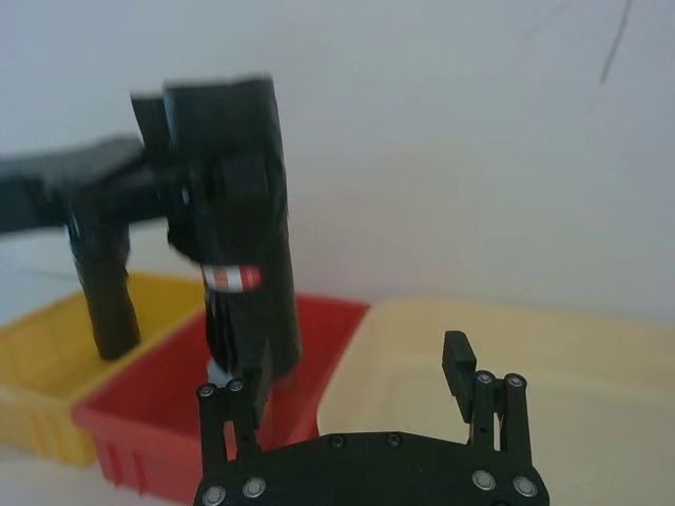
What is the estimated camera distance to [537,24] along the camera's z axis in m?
0.38

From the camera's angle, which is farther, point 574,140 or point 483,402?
point 574,140

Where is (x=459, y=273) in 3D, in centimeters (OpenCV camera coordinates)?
(14.7, 2.5, 50.9)

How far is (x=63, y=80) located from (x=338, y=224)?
44.0 cm

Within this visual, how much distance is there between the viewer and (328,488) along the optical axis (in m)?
0.10

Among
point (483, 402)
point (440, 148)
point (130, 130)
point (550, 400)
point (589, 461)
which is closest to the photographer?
point (483, 402)

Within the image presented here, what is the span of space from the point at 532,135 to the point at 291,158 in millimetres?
279

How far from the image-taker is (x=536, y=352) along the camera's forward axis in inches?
16.99

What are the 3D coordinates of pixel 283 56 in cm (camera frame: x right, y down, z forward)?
(-6.6, -23.0, 48.1)

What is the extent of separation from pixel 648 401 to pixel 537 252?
17.3cm

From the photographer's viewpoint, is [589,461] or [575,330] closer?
[589,461]

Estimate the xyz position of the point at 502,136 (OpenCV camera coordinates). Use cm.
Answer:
(17.0, -12.2, 43.0)

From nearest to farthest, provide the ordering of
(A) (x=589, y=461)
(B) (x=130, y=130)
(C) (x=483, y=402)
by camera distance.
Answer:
(C) (x=483, y=402) → (A) (x=589, y=461) → (B) (x=130, y=130)

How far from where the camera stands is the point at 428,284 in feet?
1.73

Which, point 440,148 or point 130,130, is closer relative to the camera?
point 440,148

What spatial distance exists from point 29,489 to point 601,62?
0.60 metres

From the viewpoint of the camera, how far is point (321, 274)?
1.901ft

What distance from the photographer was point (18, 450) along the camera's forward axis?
0.35 meters

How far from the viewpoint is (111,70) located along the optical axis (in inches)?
21.53

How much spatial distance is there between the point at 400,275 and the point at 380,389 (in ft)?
0.58

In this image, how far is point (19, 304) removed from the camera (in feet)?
1.93

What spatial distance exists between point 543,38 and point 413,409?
0.36m

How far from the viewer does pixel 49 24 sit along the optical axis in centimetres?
54.1
